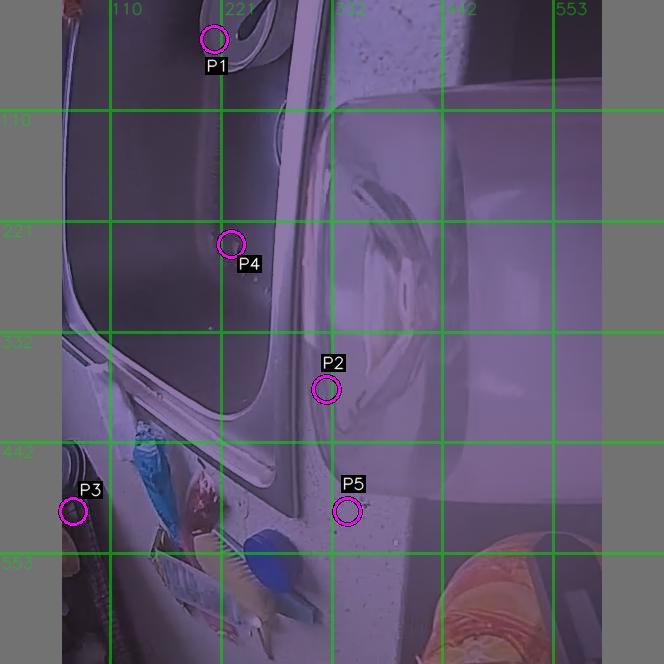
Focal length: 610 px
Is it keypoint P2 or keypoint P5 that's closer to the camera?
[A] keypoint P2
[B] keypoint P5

[A] keypoint P2

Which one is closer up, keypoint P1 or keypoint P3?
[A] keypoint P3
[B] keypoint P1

[B] keypoint P1

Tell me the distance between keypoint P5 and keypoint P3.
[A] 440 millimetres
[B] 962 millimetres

[A] 440 millimetres

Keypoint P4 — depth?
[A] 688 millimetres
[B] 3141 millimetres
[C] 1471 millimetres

[A] 688 millimetres

